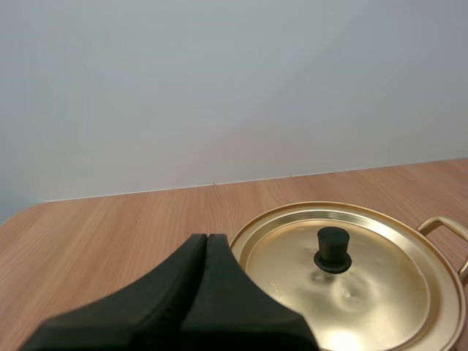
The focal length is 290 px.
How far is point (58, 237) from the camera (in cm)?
39.4
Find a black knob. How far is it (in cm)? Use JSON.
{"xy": [333, 248], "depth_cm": 20.4}
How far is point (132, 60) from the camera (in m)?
0.402
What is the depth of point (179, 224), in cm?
40.3
